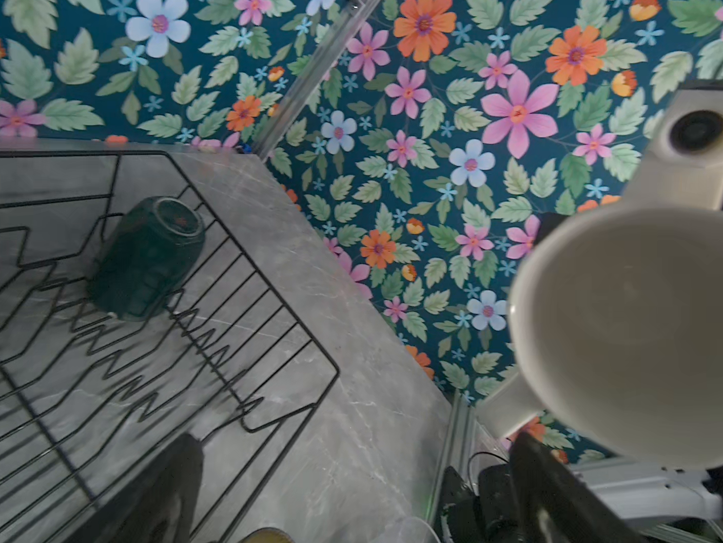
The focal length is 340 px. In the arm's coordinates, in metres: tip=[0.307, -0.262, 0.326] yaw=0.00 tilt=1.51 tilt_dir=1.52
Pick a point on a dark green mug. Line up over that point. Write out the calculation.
Dark green mug: at (145, 259)
Where the gripper would land: below the image
Offset right in the image ≈ -0.105 m
Offset up in the image ≈ 0.219 m
Image right, in the arm's axes = (cos(yaw), sin(yaw)) = (cos(0.00), sin(0.00)) = (1.000, 0.000)
Image up, in the arm's axes = (-sin(yaw), cos(yaw)) = (0.000, 1.000)
Move = offset right × image right + offset up × image up = -0.105 × (1.000, 0.000) + 0.219 × (0.000, 1.000) = (-0.105, 0.219) m
New position = tip + move = (0.307, -0.262) + (-0.105, 0.219) = (0.202, -0.043) m
Length of the move = √((-0.105)² + 0.219²) = 0.243 m
Lined up before moving (within 0.02 m)? 0.243 ≥ 0.02, so no
